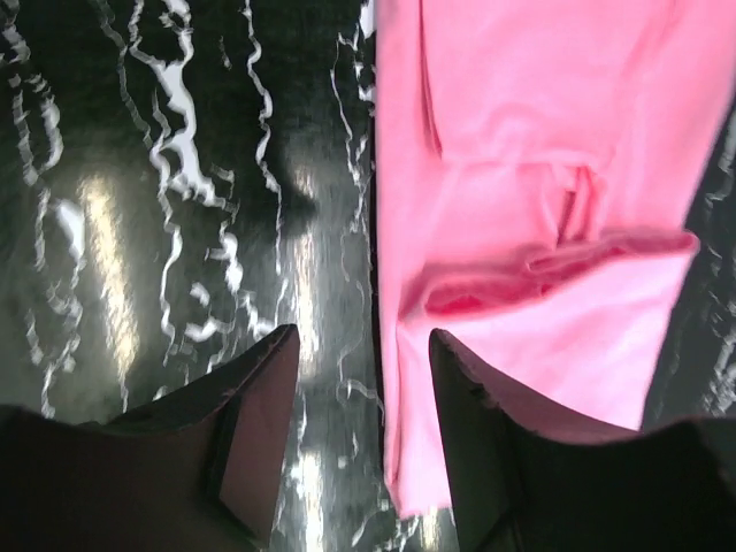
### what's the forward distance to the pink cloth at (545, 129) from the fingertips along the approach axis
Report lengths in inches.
5.8 inches.

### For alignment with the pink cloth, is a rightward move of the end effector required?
Yes.

